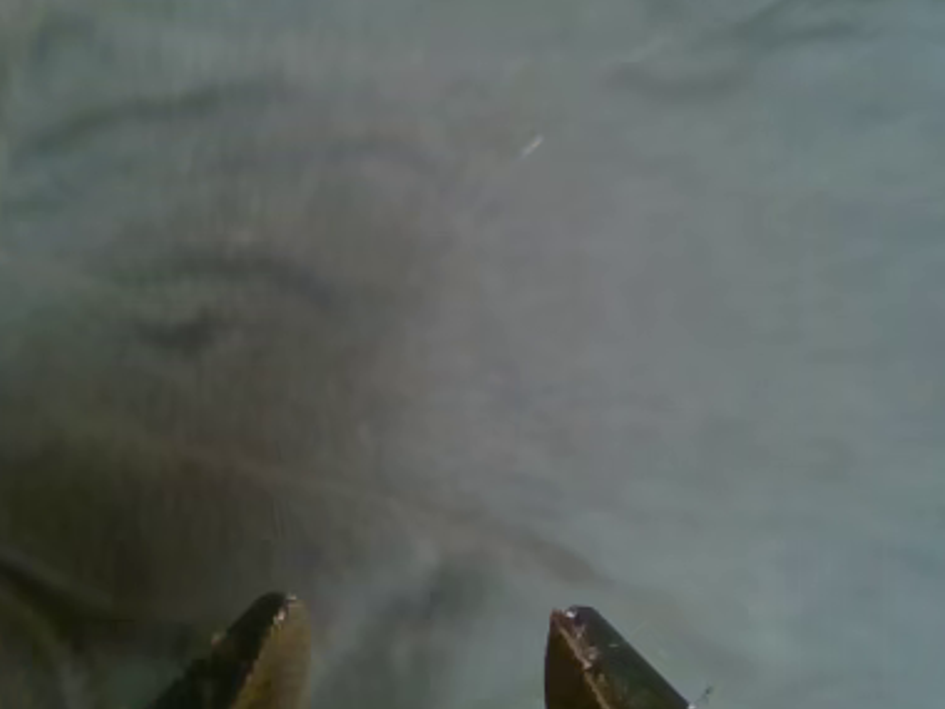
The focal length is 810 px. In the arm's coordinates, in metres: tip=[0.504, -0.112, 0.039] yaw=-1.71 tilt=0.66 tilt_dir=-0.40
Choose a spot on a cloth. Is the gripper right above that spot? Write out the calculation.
Cloth: at (471, 264)
Spot straight below the gripper: (373, 592)
Gap right in the image ≈ 0.017 m
Gap up in the image ≈ 0.060 m
Image right, in the arm's axes = (cos(yaw), sin(yaw)) = (cos(-1.71), sin(-1.71)) = (-0.139, -0.990)
Image up, in the arm's axes = (-sin(yaw), cos(yaw)) = (0.990, -0.139)
Move = gap right * image right + gap up * image up = 0.017 * (-0.139, -0.990) + 0.060 * (0.990, -0.139) = (0.057, -0.025) m
Goal = tip + move = (0.504, -0.112) + (0.057, -0.025) = (0.561, -0.137) m
Length of the move = sqrt(0.057^2 + (-0.025)^2) = 0.062 m
Lined up (within 0.02 m)? 0.062 >= 0.02, so no
